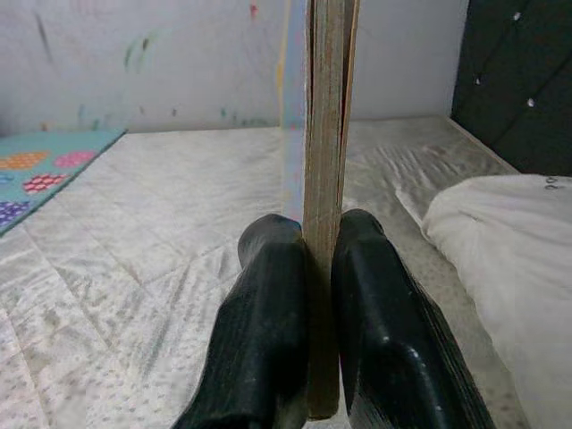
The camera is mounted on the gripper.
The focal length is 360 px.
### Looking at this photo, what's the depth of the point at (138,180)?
1.045 metres.

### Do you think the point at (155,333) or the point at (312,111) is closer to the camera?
The point at (312,111).

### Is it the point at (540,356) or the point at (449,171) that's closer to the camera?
The point at (540,356).

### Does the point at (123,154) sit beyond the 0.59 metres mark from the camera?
Yes.

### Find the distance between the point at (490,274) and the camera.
0.496 metres.

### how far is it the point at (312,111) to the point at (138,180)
1.062 metres.

